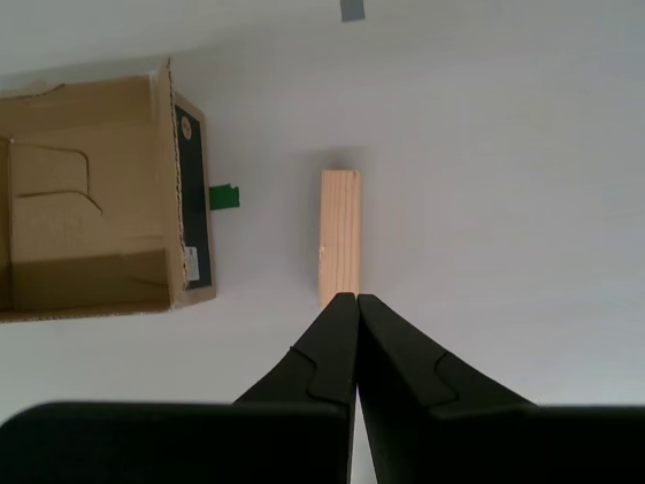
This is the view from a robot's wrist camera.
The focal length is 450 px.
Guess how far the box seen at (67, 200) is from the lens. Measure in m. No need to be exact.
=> Maybe 0.49m.
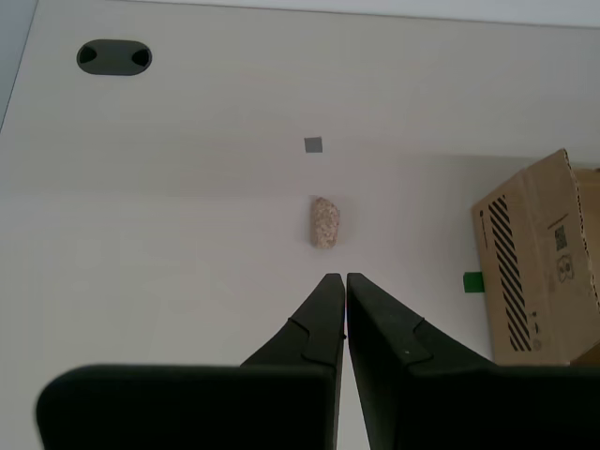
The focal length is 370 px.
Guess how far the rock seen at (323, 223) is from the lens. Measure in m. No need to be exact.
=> Maybe 0.42m.
